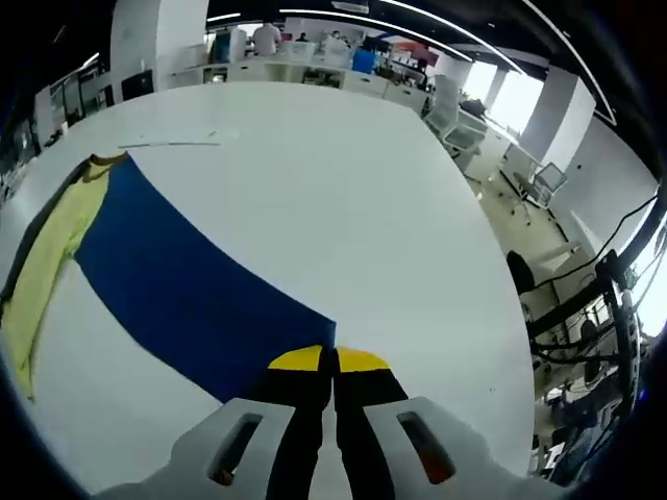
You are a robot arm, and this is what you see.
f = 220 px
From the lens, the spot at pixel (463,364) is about 0.145 m away.
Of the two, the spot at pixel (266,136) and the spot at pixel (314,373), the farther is the spot at pixel (266,136).
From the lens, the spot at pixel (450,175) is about 0.357 m away.
